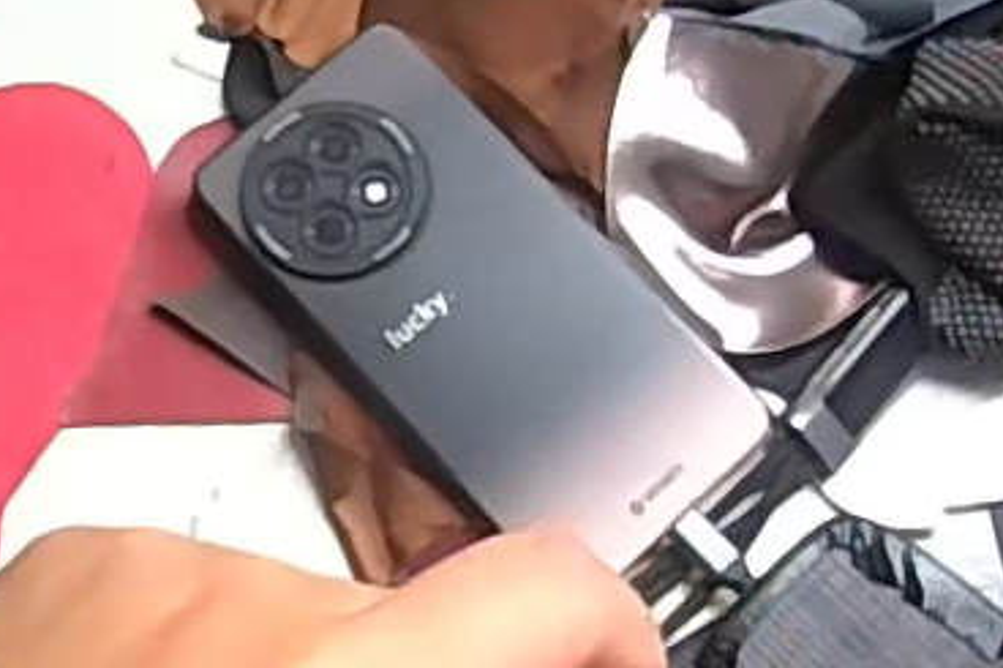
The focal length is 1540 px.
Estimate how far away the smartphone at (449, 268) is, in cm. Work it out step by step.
Opposite edges: (272, 109), (674, 522)
Actual size across the view ~ 16.1 cm
Size in the image = sqrt((674 - 272)**2 + (522 - 109)**2) = 576 px
Distance = focal length * actual size / size in the image = 1540 * 16.1 / 576 = 43.0 cm
